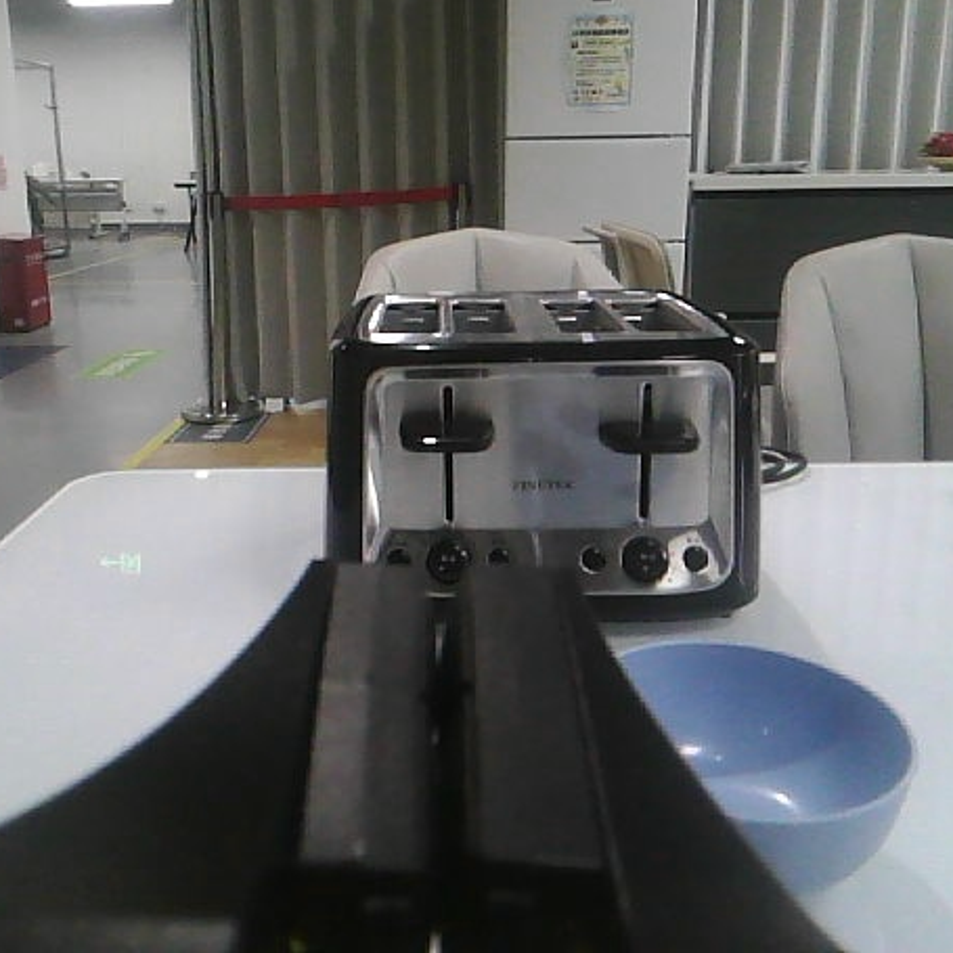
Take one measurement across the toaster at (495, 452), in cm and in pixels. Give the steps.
Physical span ≈ 25.1 cm
Edge pixels: (327, 452), (757, 452)
Span in pixels = 757 - 327 = 430 px
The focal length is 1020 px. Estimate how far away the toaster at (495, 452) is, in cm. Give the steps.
Depth = focal length · physical span / span in pixels = 1020 · 25.1 / 430 = 59.5 cm
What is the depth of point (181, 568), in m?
0.725
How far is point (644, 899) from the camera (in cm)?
6.8
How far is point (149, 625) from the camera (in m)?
0.640
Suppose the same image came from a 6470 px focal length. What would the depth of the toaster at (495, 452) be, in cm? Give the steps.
Depth = focal length · physical span / span in pixels = 6470 · 25.1 / 430 = 377.7 cm
